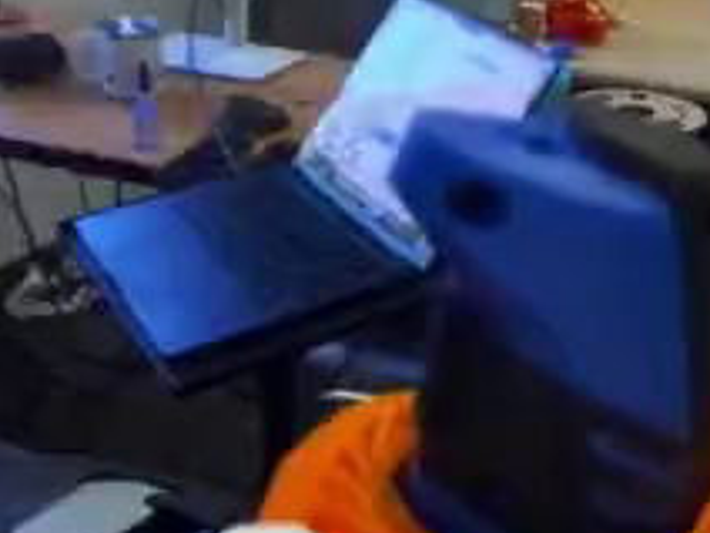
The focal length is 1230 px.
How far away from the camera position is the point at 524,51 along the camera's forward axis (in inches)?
44.09

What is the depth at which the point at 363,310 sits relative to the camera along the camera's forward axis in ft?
3.626

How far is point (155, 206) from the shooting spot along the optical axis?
126.8cm

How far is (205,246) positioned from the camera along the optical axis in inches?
46.86

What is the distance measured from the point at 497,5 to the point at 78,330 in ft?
4.022

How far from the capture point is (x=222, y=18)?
2.244m

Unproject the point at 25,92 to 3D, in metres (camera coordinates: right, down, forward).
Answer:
(-0.503, -0.268, 2.029)

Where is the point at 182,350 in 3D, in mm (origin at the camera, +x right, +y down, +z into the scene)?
(-138, 69, 1033)

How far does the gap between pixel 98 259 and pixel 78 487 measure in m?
0.747

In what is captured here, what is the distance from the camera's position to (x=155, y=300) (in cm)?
110.7

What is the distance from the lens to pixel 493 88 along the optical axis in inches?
44.48

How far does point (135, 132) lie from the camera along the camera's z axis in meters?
1.801

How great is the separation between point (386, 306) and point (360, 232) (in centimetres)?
11.2

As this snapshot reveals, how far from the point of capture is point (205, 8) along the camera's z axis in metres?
2.270

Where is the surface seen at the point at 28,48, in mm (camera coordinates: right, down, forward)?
(-510, -344, 2083)
